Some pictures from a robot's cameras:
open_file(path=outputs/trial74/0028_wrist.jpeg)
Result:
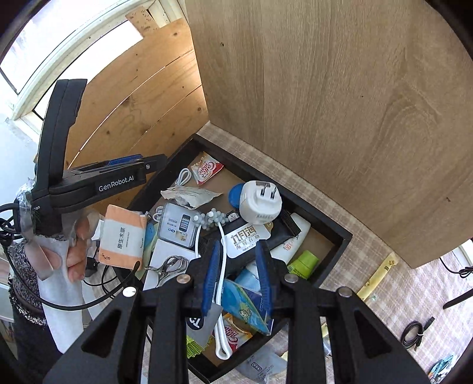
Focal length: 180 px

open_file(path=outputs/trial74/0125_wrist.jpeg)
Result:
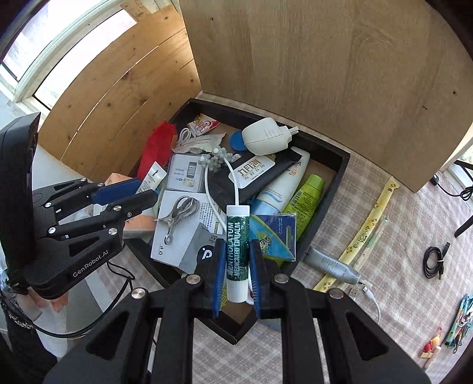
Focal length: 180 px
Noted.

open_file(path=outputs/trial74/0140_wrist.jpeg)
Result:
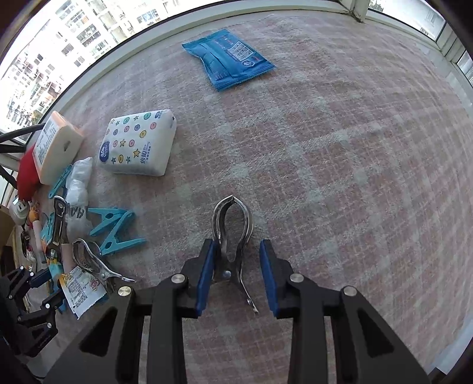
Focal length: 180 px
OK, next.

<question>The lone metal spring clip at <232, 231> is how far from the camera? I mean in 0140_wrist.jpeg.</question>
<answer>Its depth is about 0.132 meters.</answer>
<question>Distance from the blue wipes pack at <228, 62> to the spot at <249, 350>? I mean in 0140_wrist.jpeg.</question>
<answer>~0.282 meters</answer>
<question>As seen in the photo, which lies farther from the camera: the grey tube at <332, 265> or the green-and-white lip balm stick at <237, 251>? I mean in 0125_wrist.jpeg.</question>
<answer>The grey tube is the more distant one.</answer>
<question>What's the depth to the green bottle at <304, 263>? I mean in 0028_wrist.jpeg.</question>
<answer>The camera is 0.233 meters from the green bottle at <304, 263>.</answer>
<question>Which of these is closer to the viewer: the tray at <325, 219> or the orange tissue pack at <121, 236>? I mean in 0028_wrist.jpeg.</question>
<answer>The tray is nearer.</answer>
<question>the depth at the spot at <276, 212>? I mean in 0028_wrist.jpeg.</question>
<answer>Looks like 0.227 meters.</answer>
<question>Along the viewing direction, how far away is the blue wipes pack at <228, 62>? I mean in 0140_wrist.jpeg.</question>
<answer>Somewhere near 0.161 meters.</answer>
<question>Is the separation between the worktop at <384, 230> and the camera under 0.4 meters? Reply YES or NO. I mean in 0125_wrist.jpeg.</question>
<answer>YES</answer>
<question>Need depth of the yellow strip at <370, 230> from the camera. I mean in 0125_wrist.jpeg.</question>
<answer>Roughly 0.222 meters.</answer>
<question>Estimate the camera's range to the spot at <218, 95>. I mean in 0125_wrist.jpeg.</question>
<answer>Depth: 0.401 meters.</answer>
